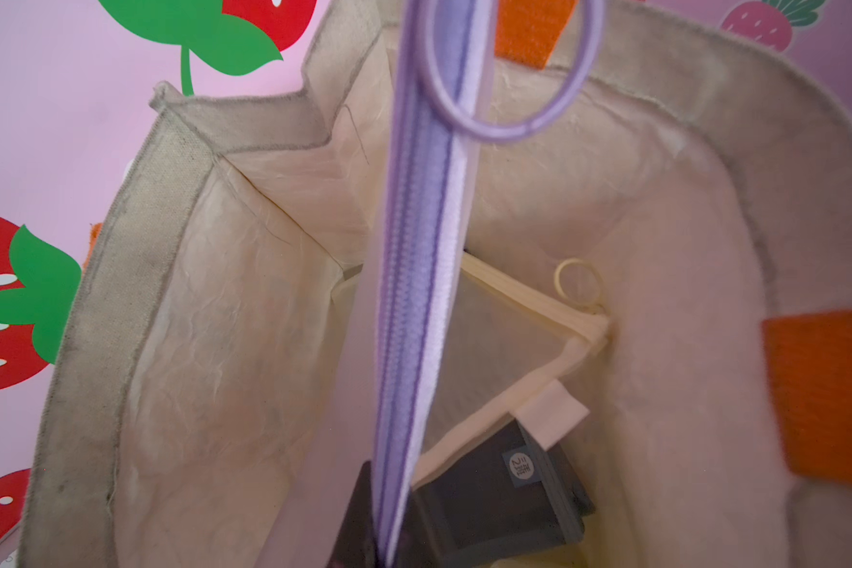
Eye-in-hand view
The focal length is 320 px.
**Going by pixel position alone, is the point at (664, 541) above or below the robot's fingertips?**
Below.

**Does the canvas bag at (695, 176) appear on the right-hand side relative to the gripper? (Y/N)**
Y.

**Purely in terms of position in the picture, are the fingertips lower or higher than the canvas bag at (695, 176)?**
Lower.

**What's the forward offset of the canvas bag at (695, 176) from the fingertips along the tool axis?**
5.2 cm.

